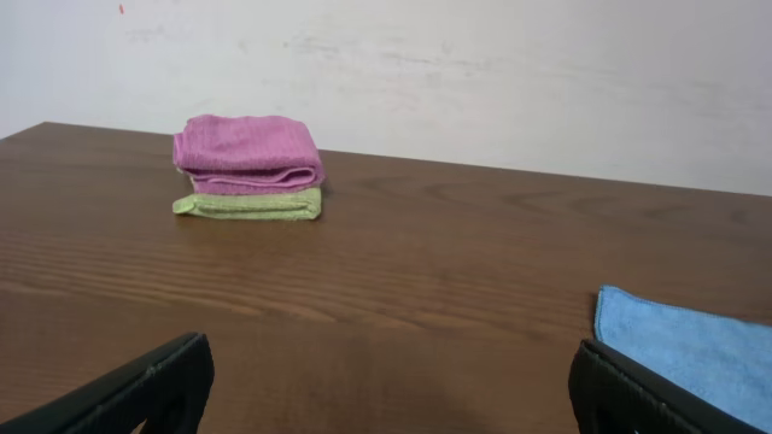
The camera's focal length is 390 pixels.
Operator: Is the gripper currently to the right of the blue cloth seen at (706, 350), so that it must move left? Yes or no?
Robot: no
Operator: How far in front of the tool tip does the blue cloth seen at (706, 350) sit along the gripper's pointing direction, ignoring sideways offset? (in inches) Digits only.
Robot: 7.1
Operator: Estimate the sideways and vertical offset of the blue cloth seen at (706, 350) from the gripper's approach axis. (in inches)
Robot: 10.8 right, then 7.0 down
